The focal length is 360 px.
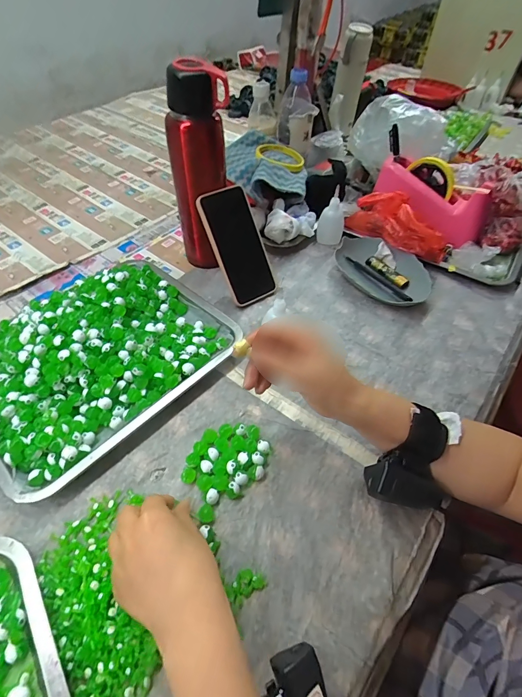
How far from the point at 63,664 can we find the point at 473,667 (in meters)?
0.35

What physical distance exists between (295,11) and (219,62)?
6.603 feet

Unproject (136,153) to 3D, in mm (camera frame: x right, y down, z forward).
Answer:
(-298, -465, 852)

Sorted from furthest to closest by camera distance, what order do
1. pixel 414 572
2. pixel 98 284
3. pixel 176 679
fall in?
pixel 98 284 → pixel 414 572 → pixel 176 679

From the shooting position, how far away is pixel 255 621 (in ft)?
0.98

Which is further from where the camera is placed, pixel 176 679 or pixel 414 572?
pixel 414 572

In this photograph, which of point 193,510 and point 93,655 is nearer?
point 93,655

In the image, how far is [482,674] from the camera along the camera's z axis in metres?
0.31

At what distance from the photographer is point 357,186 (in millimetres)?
624

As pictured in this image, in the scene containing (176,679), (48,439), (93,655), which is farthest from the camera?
(48,439)

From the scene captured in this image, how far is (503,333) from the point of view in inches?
19.85

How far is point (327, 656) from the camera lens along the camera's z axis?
28.7cm

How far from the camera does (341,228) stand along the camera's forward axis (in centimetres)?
63.1

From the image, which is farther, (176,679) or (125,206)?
(125,206)

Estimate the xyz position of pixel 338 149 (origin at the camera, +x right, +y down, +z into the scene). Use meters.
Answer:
(0.160, -0.408, 0.734)

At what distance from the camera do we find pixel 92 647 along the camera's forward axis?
0.902 feet

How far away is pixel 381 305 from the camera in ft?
1.77

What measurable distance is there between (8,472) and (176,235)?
0.46m

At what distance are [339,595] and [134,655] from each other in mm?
173

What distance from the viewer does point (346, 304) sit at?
21.27 inches

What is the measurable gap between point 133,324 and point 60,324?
8.6 cm

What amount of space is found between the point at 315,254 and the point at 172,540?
495 millimetres

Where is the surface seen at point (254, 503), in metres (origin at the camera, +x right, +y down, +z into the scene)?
(-0.007, 0.156, 0.360)
